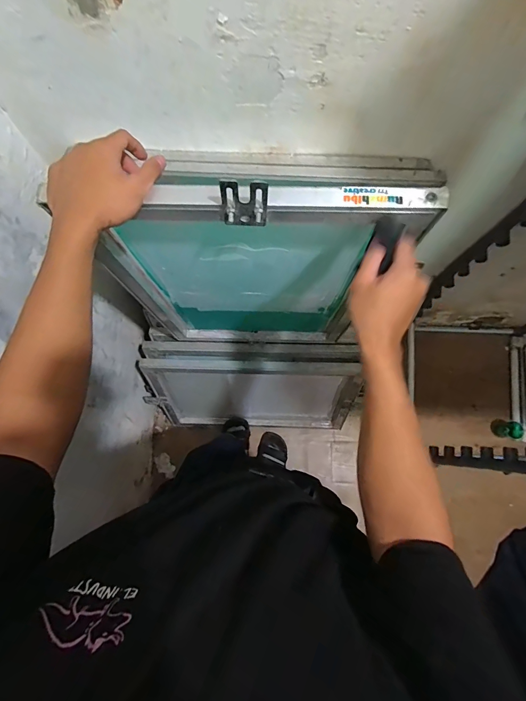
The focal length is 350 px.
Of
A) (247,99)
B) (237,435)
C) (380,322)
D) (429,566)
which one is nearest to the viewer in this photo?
(429,566)

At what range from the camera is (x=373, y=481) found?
0.38 metres

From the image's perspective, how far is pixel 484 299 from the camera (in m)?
1.28

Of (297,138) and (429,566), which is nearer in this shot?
(429,566)

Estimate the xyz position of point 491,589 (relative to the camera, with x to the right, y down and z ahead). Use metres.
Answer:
(0.921, 0.962, 1.428)

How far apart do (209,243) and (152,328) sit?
0.60 metres

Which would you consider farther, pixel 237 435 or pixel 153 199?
pixel 237 435

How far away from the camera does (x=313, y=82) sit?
1.702 ft

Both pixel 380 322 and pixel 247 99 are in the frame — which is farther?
pixel 247 99

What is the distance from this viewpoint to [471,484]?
4.232 feet

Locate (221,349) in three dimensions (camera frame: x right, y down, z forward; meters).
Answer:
(-0.126, -0.004, 1.068)

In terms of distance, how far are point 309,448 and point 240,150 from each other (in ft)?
3.60

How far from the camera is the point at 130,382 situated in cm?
116.9

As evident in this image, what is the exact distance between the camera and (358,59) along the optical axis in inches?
19.32

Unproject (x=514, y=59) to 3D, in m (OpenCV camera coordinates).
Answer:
(0.342, -0.396, 0.482)

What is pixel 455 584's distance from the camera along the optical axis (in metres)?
0.31

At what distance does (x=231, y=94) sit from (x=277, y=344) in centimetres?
62.8

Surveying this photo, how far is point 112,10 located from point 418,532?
70.4 centimetres

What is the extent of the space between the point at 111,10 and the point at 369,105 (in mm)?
379

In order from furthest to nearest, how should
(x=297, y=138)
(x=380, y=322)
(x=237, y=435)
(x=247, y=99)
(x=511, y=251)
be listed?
(x=237, y=435), (x=511, y=251), (x=297, y=138), (x=247, y=99), (x=380, y=322)

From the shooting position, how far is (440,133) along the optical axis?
1.958 feet

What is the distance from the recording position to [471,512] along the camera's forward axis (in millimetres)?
1273

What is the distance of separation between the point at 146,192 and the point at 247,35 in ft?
0.88
